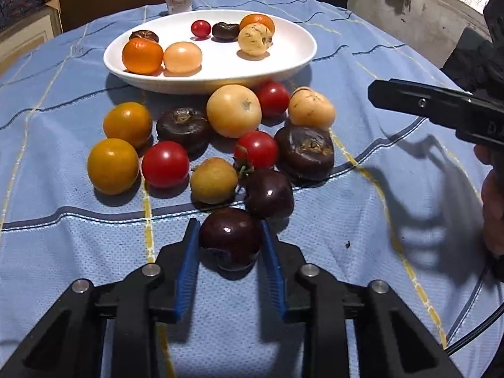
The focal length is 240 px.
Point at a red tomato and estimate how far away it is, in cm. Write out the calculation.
Pixel: (166, 164)
Opposite edges: (141, 164), (189, 164)
Span in the image = 189 - 141 = 48 px
Real span ≈ 3.1 cm
Depth = focal length · real span / span in the image = 240 · 3.1 / 48 = 15.5 cm
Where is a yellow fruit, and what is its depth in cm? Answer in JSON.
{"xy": [112, 166], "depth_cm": 13.4}
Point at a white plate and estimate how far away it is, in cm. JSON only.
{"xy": [293, 49], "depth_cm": 26.4}
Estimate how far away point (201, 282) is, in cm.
11.8
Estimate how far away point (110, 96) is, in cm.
22.8
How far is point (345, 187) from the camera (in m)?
0.16
